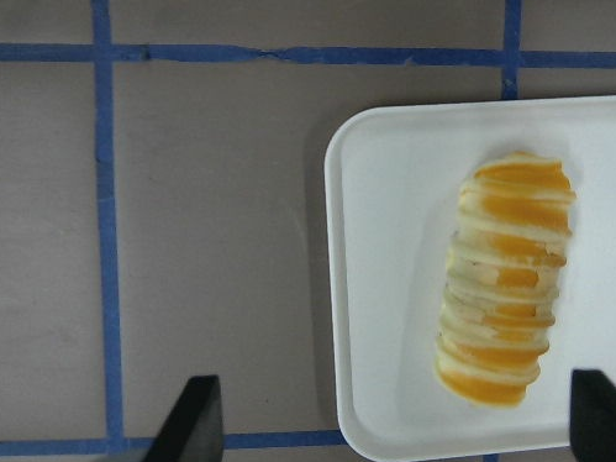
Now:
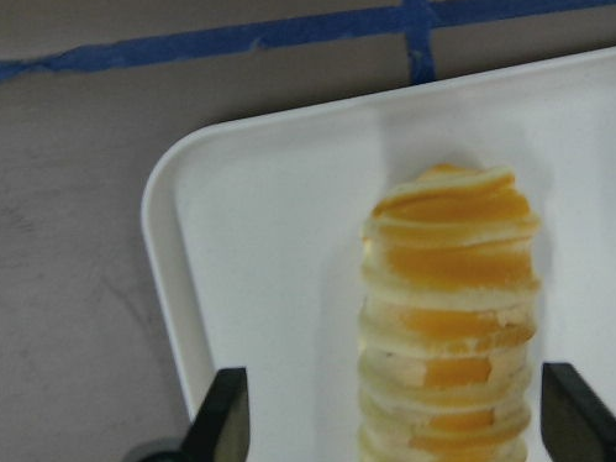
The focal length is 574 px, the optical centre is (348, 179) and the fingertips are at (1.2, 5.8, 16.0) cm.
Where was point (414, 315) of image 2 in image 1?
[497, 238]
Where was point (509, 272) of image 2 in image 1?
[556, 221]
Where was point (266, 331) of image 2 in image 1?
[383, 248]
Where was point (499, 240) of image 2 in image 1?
[553, 199]
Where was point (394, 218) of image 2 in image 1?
[489, 178]
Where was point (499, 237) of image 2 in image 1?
[553, 198]
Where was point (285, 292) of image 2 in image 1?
[401, 223]
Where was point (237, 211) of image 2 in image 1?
[379, 166]
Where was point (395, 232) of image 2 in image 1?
[491, 186]
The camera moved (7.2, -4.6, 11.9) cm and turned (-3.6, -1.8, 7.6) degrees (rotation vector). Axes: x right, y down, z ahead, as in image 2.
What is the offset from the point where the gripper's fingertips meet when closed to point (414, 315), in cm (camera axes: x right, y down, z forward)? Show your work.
Same point in image 1: (497, 238)
Lens distortion: small
Without the rotation = (497, 238) rotated by (3.6, 1.8, -7.6) degrees = (520, 181)
Shift in y = 181 - 315 = -134 px
Pixels from centre = 181 - 179 = 2 px
Depth = (focal length * move down - pixels from centre * move ahead) / shift = (574 * (-4.6) - 2 * 11.9) / (-134) = (-2640.4 - 23.8) / (-134) = -2664.2 / (-134) = 19.9 cm
Right of the camera = (x - centre x) * depth / focal length = (414 - 348) * 19.9 / 574 = 2.3 cm
Down from the camera = (y - centre y) * depth / focal length = (315 - 179) * 19.9 / 574 = 4.7 cm
Offset = (right, down, depth) - fingertips = (2.3, 4.7, 19.9) - (1.2, 5.8, 16.0) = (1.1, -1.1, 3.9) cm
Would the fingertips close on that exact spot? no
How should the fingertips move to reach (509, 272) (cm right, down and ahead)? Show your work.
Same point in image 1: (556, 221)
Lens distortion: small
Without the rotation = (556, 221) rotated by (3.6, 1.8, -7.6) degrees = (578, 156)
Shift in y = 156 - 272 = -116 px
Pixels from centre = 156 - 179 = -23 px
Depth = (focal length * move down - pixels from centre * move ahead) / shift = (574 * (-4.6) - (-23) * 11.9) / (-116) = (-2640.4 - (-273.7)) / (-116) = -2366.7 / (-116) = 20.4 cm
Right of the camera = (x - centre x) * depth / focal length = (509 - 348) * 20.4 / 574 = 5.7 cm
Down from the camera = (y - centre y) * depth / focal length = (272 - 179) * 20.4 / 574 = 3.3 cm
Offset = (right, down, depth) - fingertips = (5.7, 3.3, 20.4) - (1.2, 5.8, 16.0) = (4.5, -2.5, 4.4) cm
Would the fingertips close on that exact spot? no
